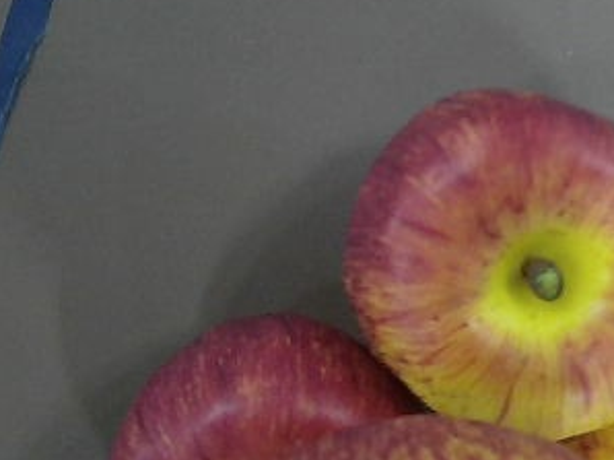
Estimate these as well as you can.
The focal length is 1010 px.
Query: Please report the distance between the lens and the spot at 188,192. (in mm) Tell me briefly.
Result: Depth: 245 mm.
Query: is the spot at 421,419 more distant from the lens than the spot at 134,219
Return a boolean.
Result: False
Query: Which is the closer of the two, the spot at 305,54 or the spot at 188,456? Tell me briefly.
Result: Pretty sure it's the spot at 188,456.
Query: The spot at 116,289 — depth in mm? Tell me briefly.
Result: Its depth is about 249 mm.
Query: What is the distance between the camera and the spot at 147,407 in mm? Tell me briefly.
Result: About 204 mm.
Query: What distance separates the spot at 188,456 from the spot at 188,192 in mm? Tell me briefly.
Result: ~72 mm
